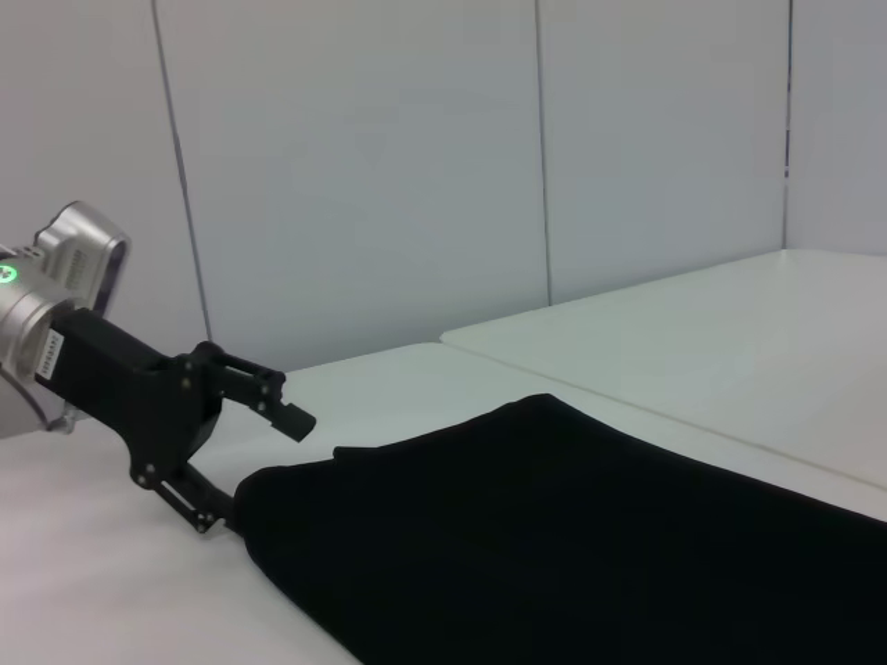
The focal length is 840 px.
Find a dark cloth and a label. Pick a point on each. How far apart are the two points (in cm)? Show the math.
Dark cloth: pixel (521, 534), depth ≈ 43.7 cm
Label: pixel (53, 340), depth ≈ 46.3 cm
Offset in the image plane ≈ 27.3 cm
Depth offset = 46.3 − 43.7 = 2.6 cm
Straight-line distance = √(offset in the image plane² + depth offset²) = √(27.3² + 2.6²) = 27.4 cm
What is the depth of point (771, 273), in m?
1.04
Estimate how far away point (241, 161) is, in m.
0.79
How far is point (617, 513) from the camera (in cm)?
45.4
